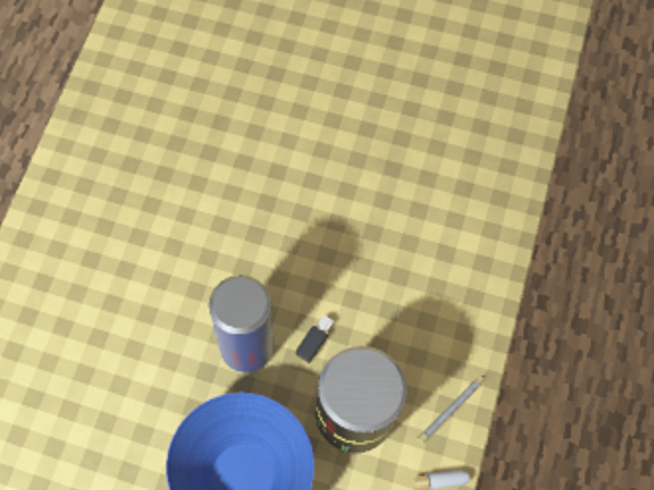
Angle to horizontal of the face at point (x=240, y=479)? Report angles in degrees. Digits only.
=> 0
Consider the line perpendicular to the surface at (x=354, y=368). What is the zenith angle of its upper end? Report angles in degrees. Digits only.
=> 0
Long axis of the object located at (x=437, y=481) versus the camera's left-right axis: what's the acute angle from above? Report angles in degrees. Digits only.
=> 8
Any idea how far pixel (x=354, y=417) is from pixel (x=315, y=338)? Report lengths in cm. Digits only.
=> 13.9
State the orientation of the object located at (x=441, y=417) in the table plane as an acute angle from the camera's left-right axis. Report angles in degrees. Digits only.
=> 46
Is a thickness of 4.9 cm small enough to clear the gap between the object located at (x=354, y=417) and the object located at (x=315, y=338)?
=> Nope
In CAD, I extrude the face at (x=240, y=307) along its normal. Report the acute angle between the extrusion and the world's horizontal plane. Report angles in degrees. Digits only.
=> 90
